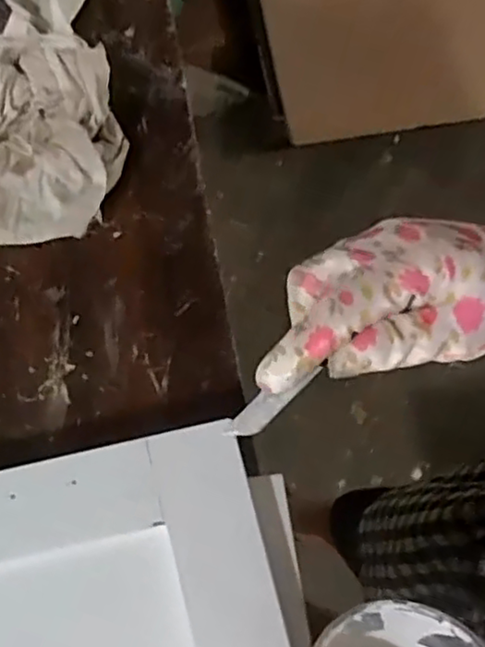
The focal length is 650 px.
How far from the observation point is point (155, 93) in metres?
0.48

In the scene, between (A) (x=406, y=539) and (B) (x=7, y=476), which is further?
(A) (x=406, y=539)

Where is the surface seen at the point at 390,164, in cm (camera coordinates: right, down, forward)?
(27.9, -29.3, 141.2)

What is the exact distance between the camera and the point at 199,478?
0.32 meters

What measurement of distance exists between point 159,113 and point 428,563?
1.408ft

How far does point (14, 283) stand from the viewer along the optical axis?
0.41 metres

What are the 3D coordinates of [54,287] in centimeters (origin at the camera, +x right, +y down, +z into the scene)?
(-12.0, -2.1, 41.3)

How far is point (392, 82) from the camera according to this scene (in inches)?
62.41

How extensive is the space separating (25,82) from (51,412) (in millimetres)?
198

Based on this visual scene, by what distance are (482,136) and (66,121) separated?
1126 mm

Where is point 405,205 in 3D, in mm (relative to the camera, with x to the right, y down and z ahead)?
(318, -221, 1441)

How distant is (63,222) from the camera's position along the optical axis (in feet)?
1.37

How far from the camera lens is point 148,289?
0.42 meters

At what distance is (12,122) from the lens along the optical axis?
0.41 m

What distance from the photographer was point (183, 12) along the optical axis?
1.29 meters

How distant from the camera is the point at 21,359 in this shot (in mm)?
392

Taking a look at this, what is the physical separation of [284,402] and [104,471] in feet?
0.31

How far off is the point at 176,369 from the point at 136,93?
202 millimetres

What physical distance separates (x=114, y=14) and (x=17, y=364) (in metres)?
0.26
